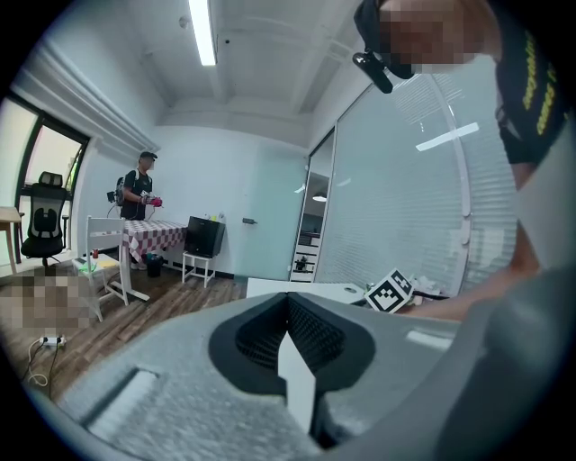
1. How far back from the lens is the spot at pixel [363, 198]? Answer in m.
0.86
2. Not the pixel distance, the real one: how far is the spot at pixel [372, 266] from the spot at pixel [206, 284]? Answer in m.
1.98
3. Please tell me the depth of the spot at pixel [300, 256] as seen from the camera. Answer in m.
2.32
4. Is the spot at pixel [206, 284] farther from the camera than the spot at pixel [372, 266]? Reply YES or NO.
YES.
